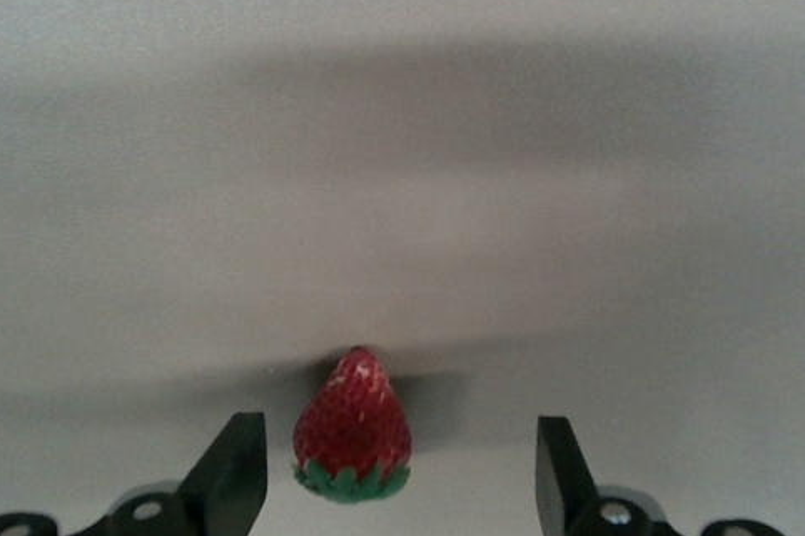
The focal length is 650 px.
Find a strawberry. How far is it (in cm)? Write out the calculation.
Location: (353, 434)
Edges: (351, 349), (351, 501)
Size in the image = 501 − 349 = 152 px
True size ≈ 3.7 cm
Distance = focal length × true size / size in the image = 650 × 3.7 / 152 = 15.8 cm
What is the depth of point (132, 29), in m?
0.144
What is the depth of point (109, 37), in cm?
14.4
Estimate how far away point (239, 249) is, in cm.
16.3
